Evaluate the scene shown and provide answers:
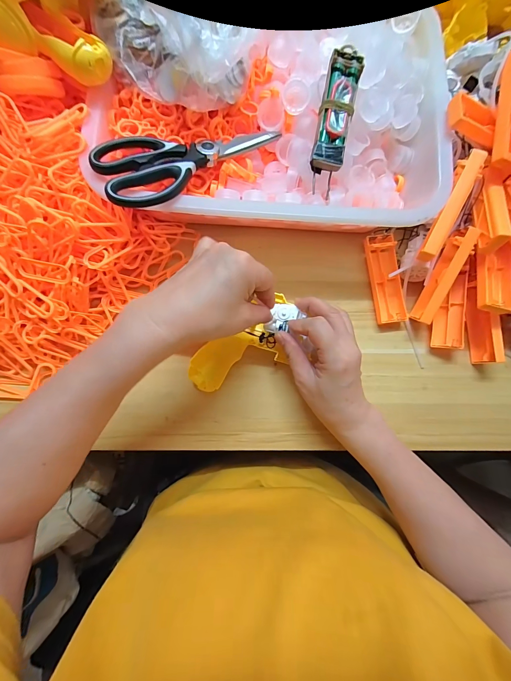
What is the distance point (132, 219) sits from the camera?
357 mm

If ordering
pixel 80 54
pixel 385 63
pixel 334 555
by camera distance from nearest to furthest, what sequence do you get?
pixel 334 555 → pixel 80 54 → pixel 385 63

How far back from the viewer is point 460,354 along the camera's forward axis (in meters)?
0.365

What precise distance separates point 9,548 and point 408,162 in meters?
0.530

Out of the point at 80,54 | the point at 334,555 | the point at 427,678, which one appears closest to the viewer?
the point at 427,678

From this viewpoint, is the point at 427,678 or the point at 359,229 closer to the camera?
the point at 427,678

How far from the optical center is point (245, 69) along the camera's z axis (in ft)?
1.023

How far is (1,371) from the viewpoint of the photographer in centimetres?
34.5

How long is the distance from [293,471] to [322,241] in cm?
29.7

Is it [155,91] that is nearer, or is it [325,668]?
[325,668]

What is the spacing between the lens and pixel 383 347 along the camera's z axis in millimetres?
362

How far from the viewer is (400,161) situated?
352 mm

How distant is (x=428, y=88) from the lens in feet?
1.087

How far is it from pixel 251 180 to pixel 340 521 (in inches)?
13.86

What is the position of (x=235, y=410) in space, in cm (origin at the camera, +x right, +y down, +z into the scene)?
(-2.3, 8.2, 35.0)

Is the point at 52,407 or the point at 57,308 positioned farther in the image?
the point at 57,308

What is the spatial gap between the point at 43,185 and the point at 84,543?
0.521 metres

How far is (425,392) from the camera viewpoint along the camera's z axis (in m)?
0.357

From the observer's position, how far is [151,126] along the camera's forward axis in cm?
31.3

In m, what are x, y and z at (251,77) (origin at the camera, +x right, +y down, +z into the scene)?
(-0.005, -0.288, 0.326)

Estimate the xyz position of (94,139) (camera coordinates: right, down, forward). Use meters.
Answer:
(-0.159, -0.199, 0.294)

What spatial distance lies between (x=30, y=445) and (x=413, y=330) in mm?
393

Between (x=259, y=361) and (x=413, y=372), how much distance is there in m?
0.187
